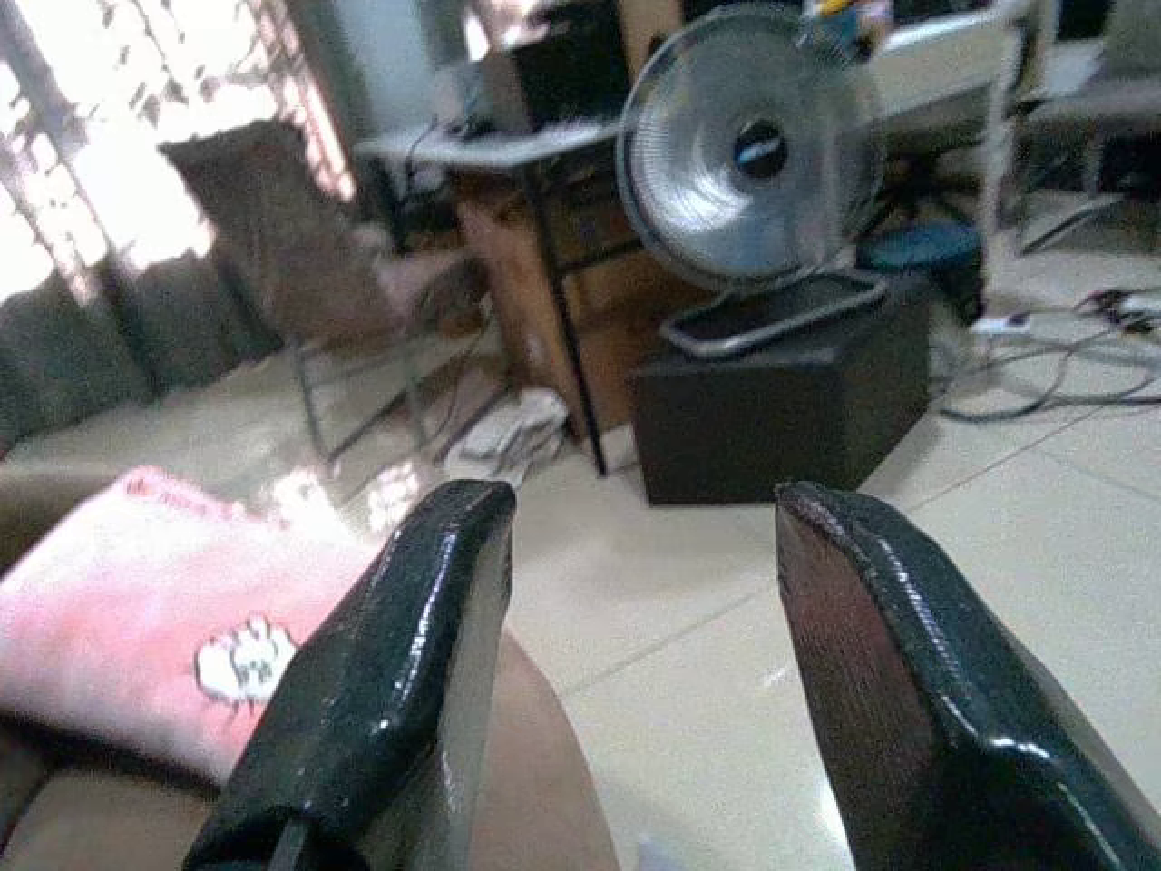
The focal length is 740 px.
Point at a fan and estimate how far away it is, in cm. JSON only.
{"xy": [748, 144], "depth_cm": 111.8}
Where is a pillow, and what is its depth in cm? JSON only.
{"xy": [155, 617], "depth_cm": 58.5}
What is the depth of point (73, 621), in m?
0.595
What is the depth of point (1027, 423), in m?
1.329
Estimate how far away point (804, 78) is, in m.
1.125
